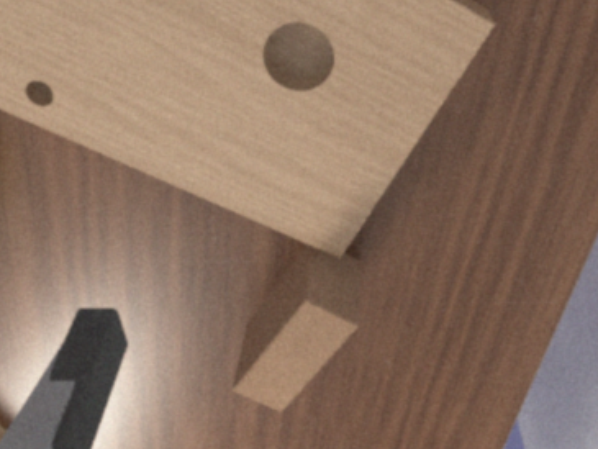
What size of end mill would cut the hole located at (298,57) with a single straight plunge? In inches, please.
1.1
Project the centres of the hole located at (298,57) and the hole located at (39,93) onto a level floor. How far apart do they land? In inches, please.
4.1
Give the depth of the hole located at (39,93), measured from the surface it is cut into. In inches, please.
0.3
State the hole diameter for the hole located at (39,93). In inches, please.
0.4
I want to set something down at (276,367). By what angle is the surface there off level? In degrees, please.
0
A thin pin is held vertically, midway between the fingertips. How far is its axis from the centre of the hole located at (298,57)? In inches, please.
1.3
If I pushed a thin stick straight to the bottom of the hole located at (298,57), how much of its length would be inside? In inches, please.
0.5
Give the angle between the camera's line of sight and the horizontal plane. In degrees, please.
56
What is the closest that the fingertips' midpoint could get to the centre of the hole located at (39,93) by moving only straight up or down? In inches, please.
5.3
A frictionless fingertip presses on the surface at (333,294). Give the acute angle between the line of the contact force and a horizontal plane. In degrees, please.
0
